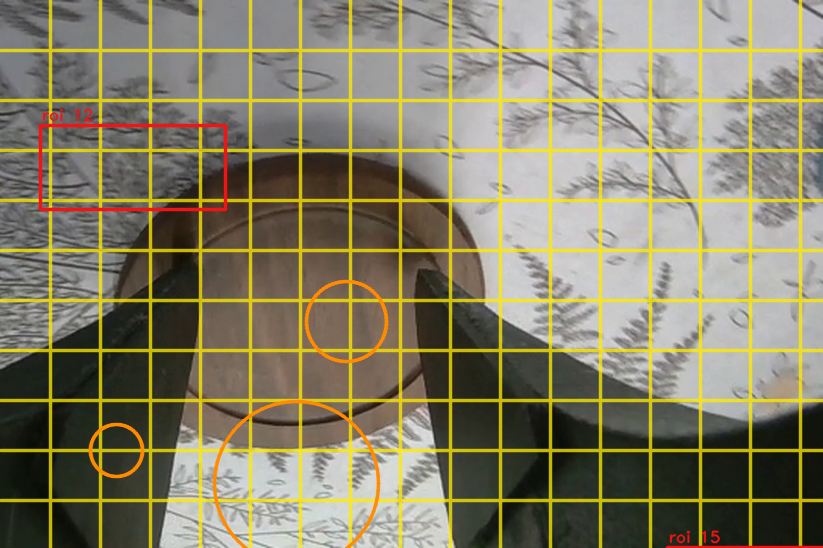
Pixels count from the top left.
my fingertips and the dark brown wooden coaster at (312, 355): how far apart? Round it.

1 inch

